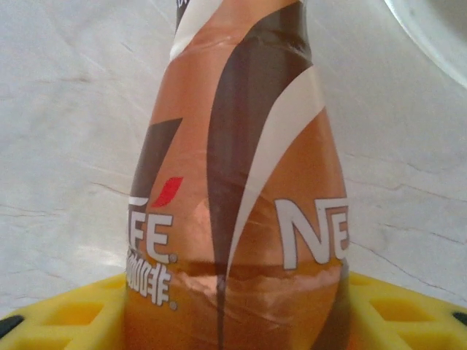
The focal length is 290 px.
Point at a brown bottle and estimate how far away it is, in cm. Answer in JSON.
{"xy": [237, 266], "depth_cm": 5.7}
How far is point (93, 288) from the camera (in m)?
0.077
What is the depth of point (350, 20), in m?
0.107
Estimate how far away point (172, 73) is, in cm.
6.7
